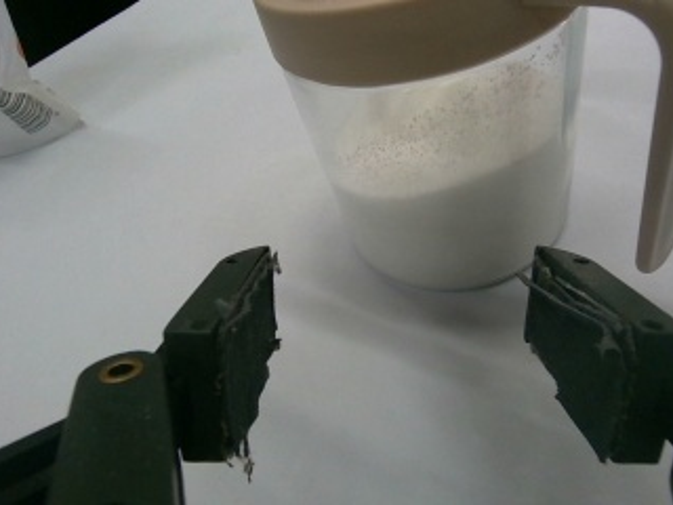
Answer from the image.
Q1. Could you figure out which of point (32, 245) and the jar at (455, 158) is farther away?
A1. point (32, 245)

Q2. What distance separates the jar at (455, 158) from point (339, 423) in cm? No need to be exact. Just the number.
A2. 8

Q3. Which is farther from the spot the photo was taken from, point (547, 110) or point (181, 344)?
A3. point (547, 110)

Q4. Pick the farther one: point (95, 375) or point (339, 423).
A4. point (339, 423)

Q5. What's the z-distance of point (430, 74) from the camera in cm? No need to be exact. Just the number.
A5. 9

